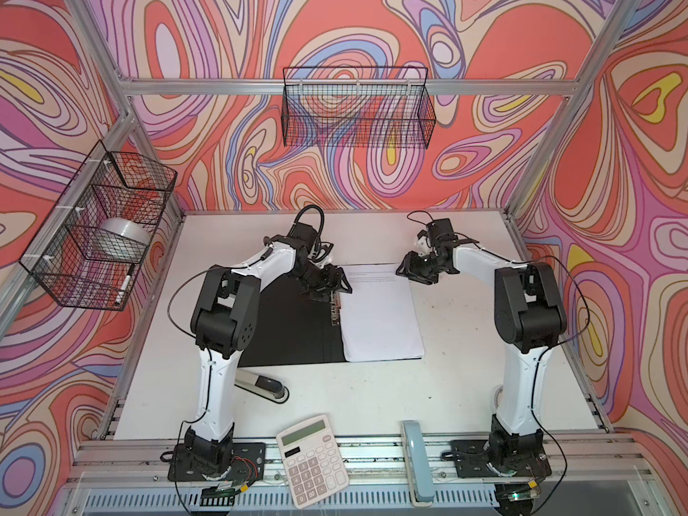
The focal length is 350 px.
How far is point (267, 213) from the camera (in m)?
1.27
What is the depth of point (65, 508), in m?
0.70
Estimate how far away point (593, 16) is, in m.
0.82
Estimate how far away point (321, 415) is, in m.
0.78
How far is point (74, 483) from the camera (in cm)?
72.5
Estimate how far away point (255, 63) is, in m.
0.90
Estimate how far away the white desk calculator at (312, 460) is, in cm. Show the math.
True size ≈ 11.7 cm
Edge pixels: (285, 469), (340, 451)
Apparent size = √((340 − 285)² + (469 − 451)²) = 58 px
Distance from the camera = focal length × true size / apparent size = 350 × 11.7 / 58 = 70.6 cm
